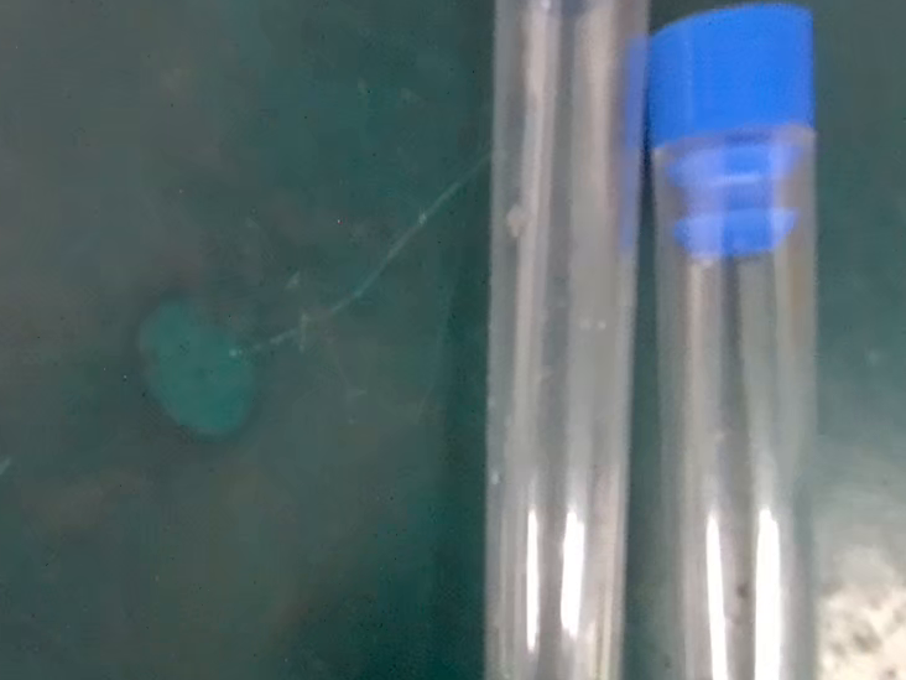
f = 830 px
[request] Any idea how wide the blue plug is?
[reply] The blue plug is approximately 1.5 cm in width.
